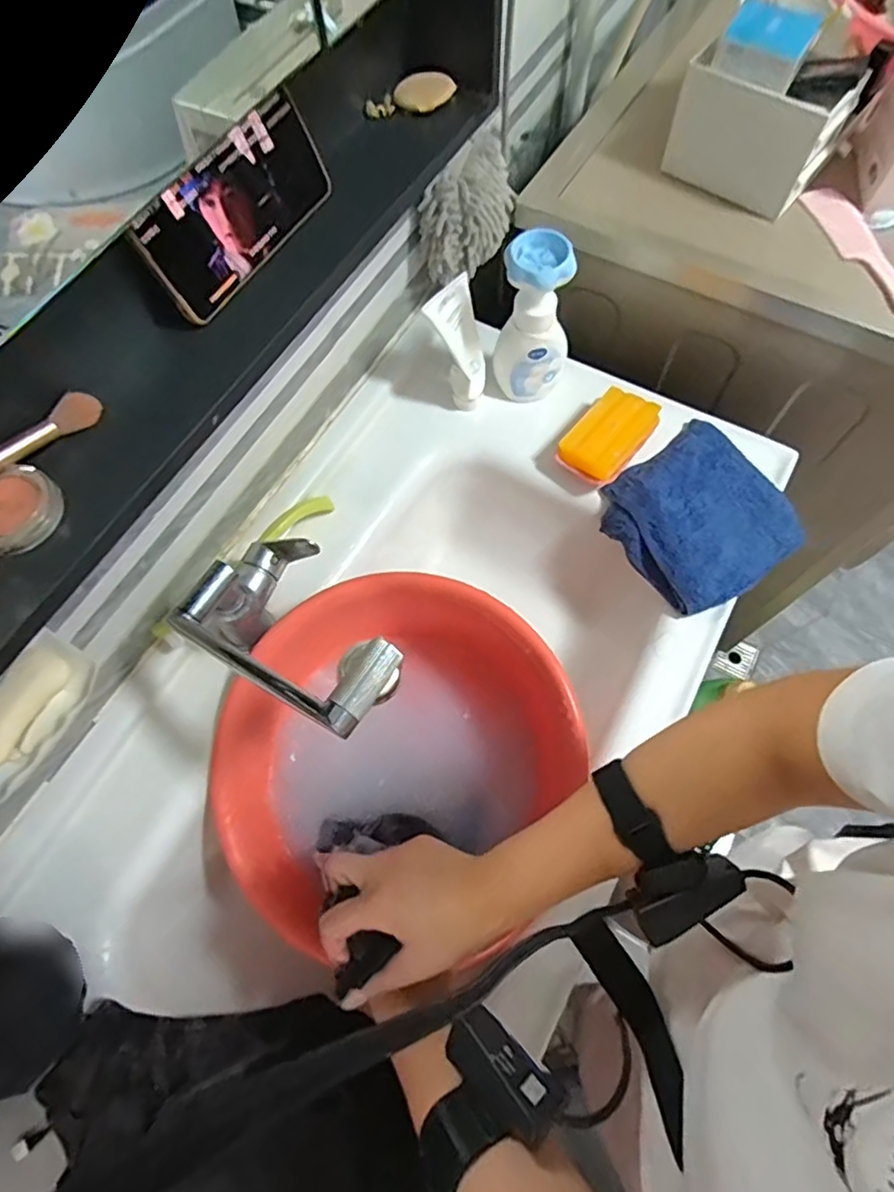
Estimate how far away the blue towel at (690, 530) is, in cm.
67.8
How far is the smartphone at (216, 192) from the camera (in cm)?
42.2
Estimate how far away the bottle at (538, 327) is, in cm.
67.9
